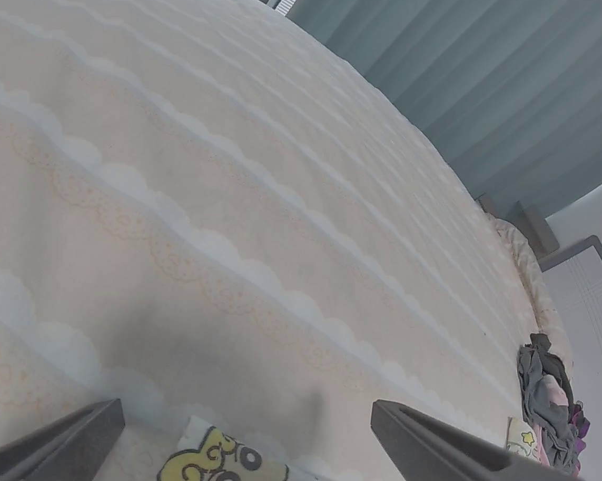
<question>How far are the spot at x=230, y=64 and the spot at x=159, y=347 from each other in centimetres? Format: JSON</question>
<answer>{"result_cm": 29.5}</answer>
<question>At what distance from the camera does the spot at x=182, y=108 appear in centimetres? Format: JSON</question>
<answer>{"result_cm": 17.3}</answer>
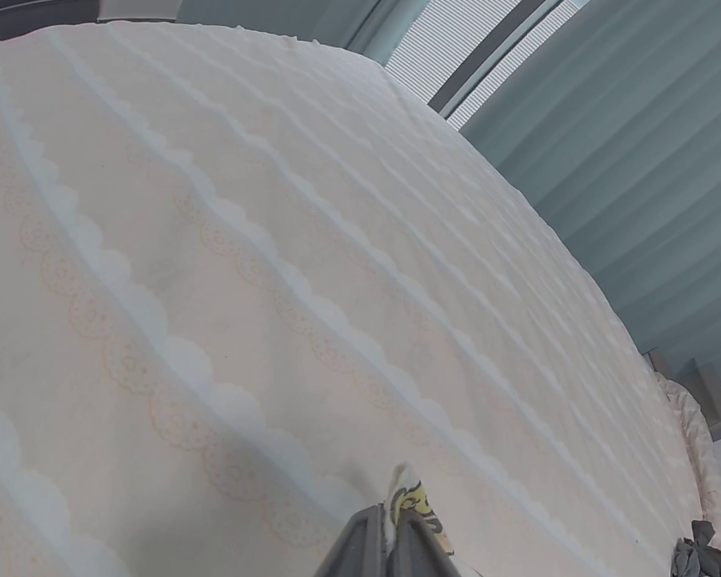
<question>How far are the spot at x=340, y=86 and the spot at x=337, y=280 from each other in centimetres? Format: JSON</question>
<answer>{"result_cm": 46.1}</answer>
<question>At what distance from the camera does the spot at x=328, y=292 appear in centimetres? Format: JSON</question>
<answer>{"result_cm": 18.6}</answer>
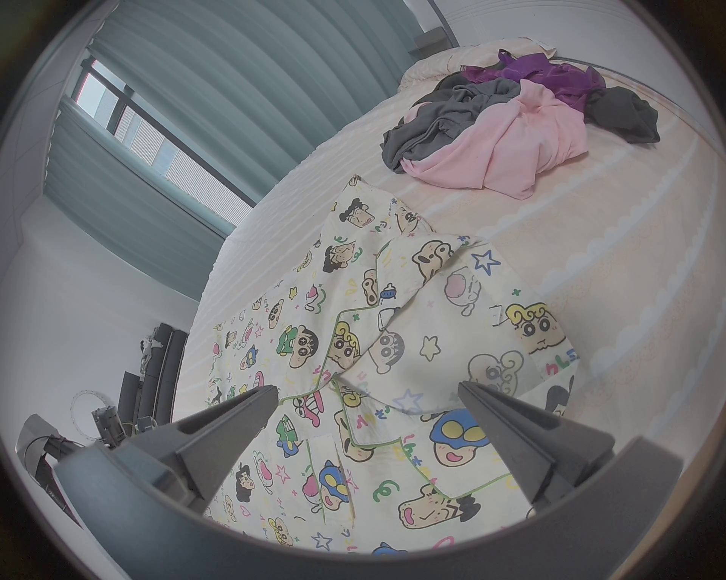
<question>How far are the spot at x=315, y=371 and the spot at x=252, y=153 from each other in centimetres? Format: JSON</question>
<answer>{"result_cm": 160.5}</answer>
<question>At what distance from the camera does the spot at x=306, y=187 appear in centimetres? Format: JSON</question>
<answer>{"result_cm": 61.4}</answer>
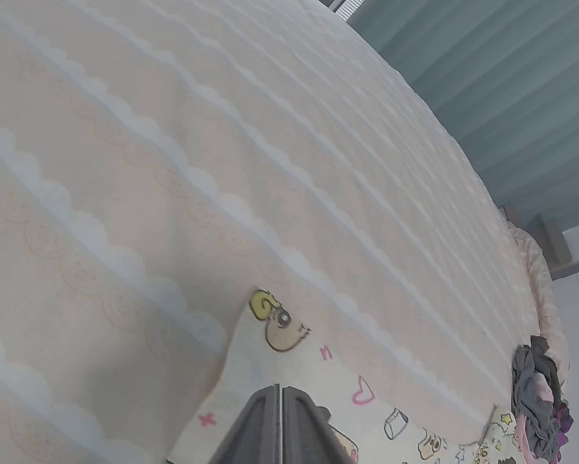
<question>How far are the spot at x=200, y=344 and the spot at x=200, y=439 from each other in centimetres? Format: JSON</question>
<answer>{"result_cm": 4.8}</answer>
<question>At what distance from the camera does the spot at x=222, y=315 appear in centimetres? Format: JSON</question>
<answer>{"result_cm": 13.7}</answer>
